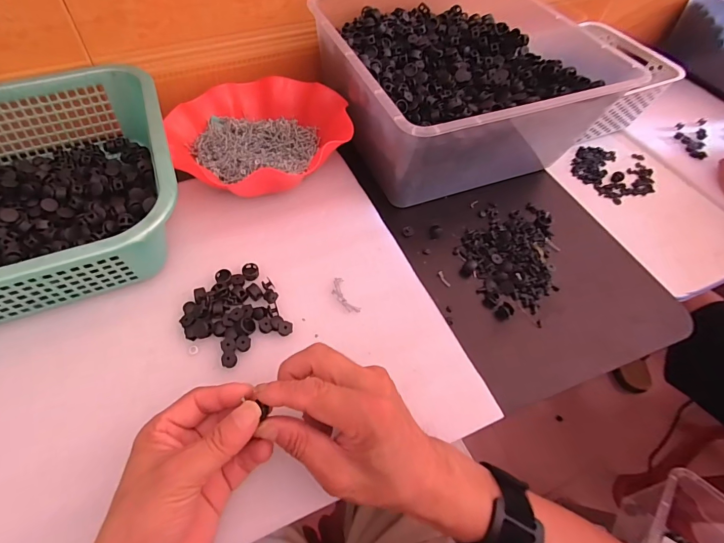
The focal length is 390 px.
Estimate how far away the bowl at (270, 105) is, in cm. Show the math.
Endpoints: (170, 151), (352, 121)
Actual size ≈ 23.1 cm
Size in pixels = √((352 - 170)² + (151 - 121)²) = 184 px
Distance = focal length · actual size / size in pixels = 390 · 23.1 / 184 = 49.0 cm
